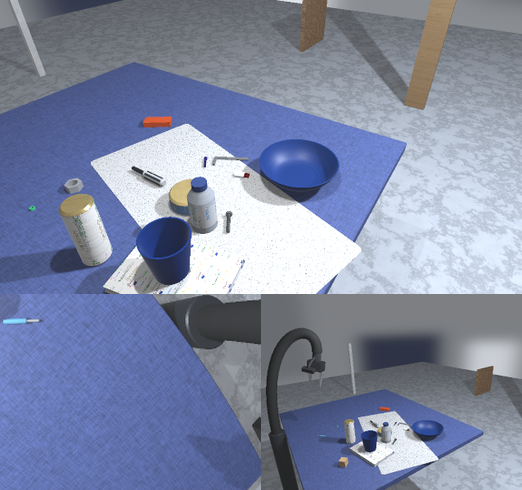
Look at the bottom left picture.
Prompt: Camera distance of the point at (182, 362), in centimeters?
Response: The camera is 44.7cm from the point at (182, 362).

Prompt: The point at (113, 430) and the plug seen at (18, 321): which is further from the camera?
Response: I think the point at (113, 430).

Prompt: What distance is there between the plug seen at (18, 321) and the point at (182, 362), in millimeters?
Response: Roughly 263mm in a straight line.

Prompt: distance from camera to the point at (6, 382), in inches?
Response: Somewhere near 14.3in.

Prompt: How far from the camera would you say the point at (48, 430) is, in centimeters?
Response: Roughly 39.6cm from the viewpoint.

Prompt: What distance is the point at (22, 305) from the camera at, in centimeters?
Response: Roughly 35.0cm from the viewpoint.

